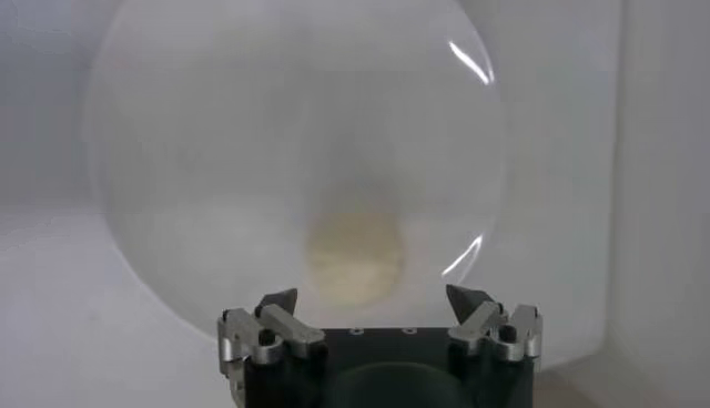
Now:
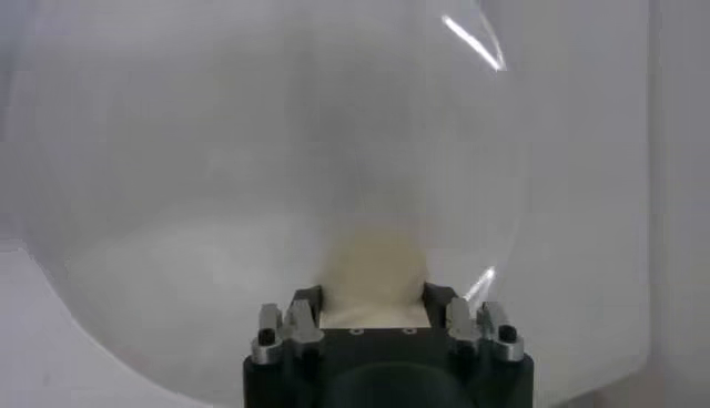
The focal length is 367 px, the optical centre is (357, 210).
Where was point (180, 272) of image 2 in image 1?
[212, 236]
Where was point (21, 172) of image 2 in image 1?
[93, 142]
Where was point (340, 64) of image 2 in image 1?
[356, 70]
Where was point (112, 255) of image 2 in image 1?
[158, 217]
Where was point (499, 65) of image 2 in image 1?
[488, 79]
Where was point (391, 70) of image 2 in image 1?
[398, 78]
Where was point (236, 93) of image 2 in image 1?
[269, 88]
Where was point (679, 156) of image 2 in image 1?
[637, 169]
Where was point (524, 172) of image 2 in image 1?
[505, 173]
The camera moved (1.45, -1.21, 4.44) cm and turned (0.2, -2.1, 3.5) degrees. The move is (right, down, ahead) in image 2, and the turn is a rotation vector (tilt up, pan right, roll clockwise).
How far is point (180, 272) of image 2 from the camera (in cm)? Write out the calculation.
Same point in image 1: (212, 236)
Lens distortion: small
Corrected for the turn = (212, 236) rotated by (-0.2, 2.1, -3.5) degrees = (229, 245)
Parallax in x = 229 - 180 = 49 px
Pixels from centre = 229 - 357 = -128 px
Depth = (focal length * move right - pixels from centre * move ahead) / parallax = (367 * 1.45 - (-128) * 4.44) / 49 = (532.15 - (-568.32)) / 49 = 1100.47 / 49 = 22.5 cm
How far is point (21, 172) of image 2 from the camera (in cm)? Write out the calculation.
Same point in image 1: (93, 142)
Lens distortion: small
Corrected for the turn = (93, 142) rotated by (-0.2, 2.1, -3.5) degrees = (110, 160)
Parallax in x = 110 - 21 = 89 px
Pixels from centre = 110 - 357 = -247 px
Depth = (focal length * move right - pixels from centre * move ahead) / parallax = (367 * 1.45 - (-247) * 4.44) / 89 = (532.15 - (-1096.68)) / 89 = 1628.83 / 89 = 18.3 cm
